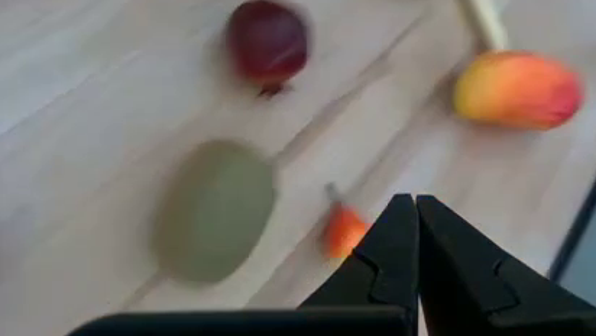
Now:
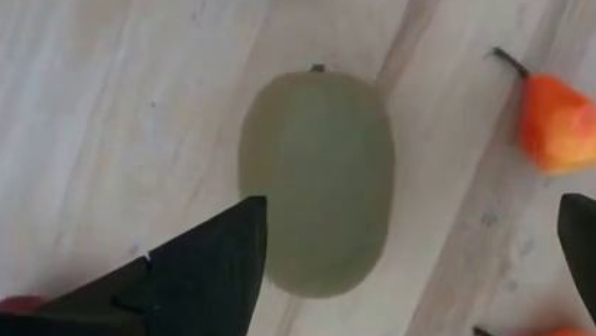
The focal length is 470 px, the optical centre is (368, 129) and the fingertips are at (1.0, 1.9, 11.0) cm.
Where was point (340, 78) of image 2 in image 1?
[251, 155]
